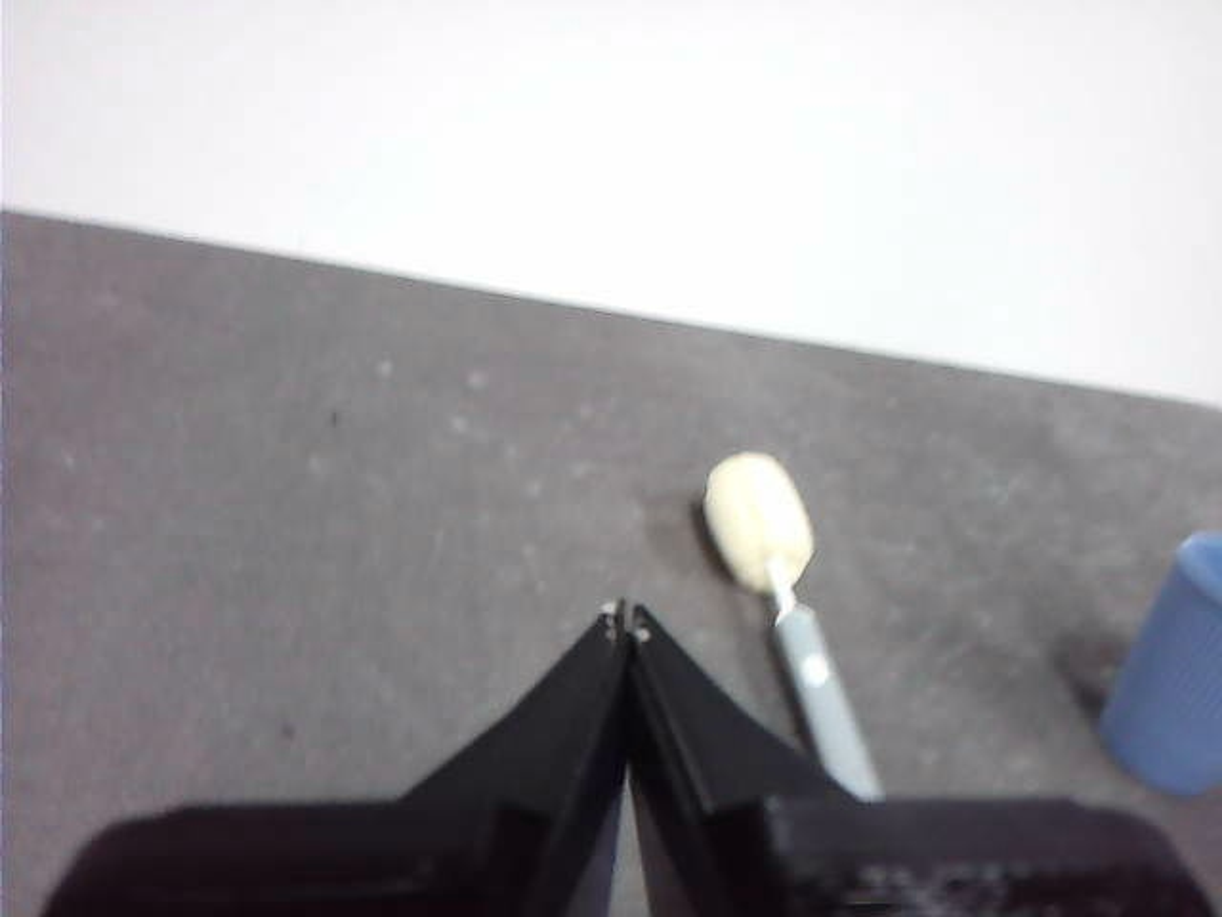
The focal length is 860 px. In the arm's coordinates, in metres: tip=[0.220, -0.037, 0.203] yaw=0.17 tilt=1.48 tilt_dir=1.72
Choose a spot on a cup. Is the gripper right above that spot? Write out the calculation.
Cup: pixel (1177, 669)
Where the gripper would land: below the picture
Gap right in the picture: about 0.299 m
Gap up in the picture: about 0.230 m
Picture right, in the arm's axes = (cos(yaw), sin(yaw)) = (cos(0.17), sin(0.17)) = (0.986, 0.169)
Picture up, in the arm's axes = (-sin(yaw), cos(yaw)) = (-0.169, 0.986)
Move = gap right * picture right + gap up * picture up = 0.299 * (0.986, 0.169) + 0.230 * (-0.169, 0.986) = (0.256, 0.277) m
Target = tip + move = (0.220, -0.037) + (0.256, 0.277) = (0.476, 0.240) m
Distance to move = sqrt(0.256^2 + 0.277^2) = 0.377 m
Lined up (within 0.02 m)? 0.377 >= 0.02, so no
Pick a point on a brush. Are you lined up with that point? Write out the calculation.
Brush: pixel (772, 575)
Where the gripper would land: below the picture
Gap right in the picture: about 0.121 m
Gap up in the picture: about 0.296 m
Picture right, in the arm's axes = (cos(yaw), sin(yaw)) = (cos(0.17), sin(0.17)) = (0.986, 0.169)
Picture up, in the arm's axes = (-sin(yaw), cos(yaw)) = (-0.169, 0.986)
Move = gap right * picture right + gap up * picture up = 0.121 * (0.986, 0.169) + 0.296 * (-0.169, 0.986) = (0.069, 0.312) m
Target = tip + move = (0.220, -0.037) + (0.069, 0.312) = (0.289, 0.275) m
Distance to move = sqrt(0.069^2 + 0.312^2) = 0.320 m
Lined up (within 0.02 m)? 0.320 >= 0.02, so no
